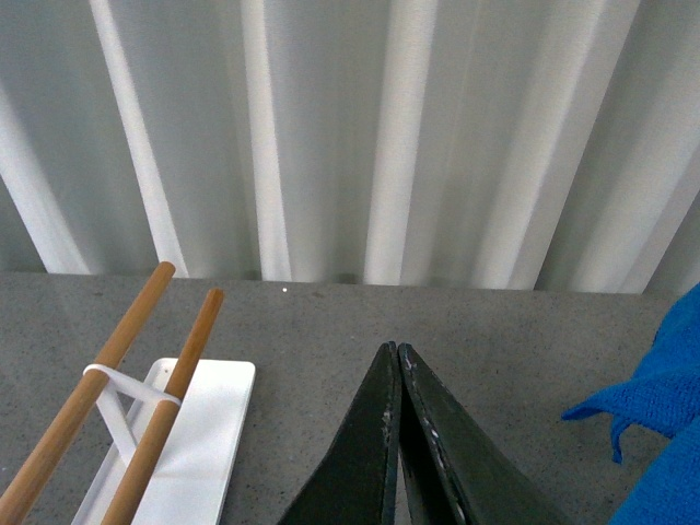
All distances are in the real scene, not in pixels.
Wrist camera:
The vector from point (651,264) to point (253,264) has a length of 0.550 m.
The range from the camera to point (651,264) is 0.580 m.
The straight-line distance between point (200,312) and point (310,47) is 0.279 m.
